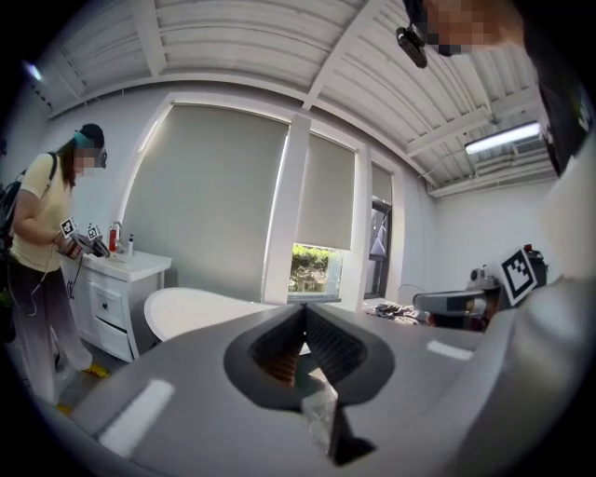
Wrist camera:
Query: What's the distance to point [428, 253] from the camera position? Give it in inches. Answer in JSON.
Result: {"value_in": 81.1}
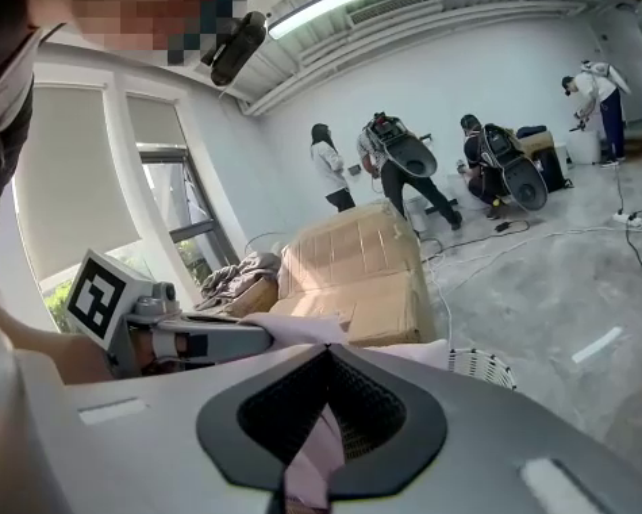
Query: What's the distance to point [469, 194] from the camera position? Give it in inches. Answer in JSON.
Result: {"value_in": 77.2}
